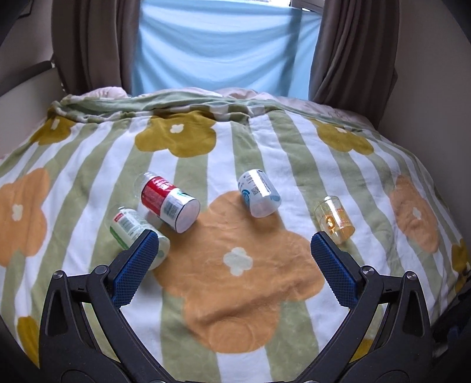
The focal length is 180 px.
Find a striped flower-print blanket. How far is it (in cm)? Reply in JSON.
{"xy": [239, 303], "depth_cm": 21.0}
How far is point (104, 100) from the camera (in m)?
0.51
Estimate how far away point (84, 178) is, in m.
0.33
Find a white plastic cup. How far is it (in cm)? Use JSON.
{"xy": [262, 198], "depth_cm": 30.0}
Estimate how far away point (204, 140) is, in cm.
48.0
